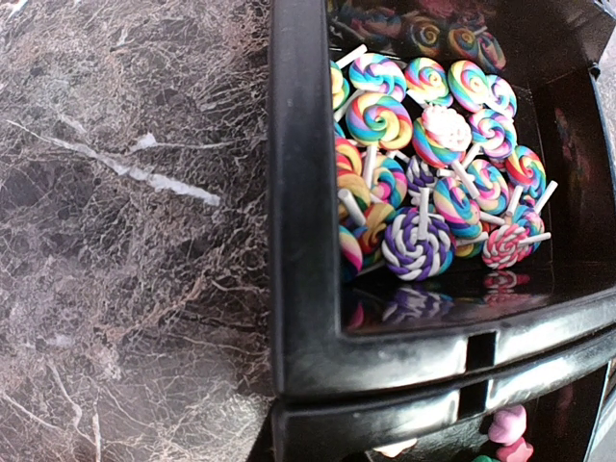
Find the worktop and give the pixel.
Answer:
(116, 242)
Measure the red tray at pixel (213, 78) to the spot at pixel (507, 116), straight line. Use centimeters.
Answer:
I don't see the red tray anywhere in the frame.
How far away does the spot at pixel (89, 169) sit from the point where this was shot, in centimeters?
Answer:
12.1 cm, roughly.
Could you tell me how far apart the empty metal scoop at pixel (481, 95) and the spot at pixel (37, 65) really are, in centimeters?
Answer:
I can't spot any empty metal scoop.
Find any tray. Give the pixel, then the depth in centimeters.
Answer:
(299, 192), 4.6 cm
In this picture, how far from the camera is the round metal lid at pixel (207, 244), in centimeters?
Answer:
I can't answer that: there isn't a round metal lid in the photo.
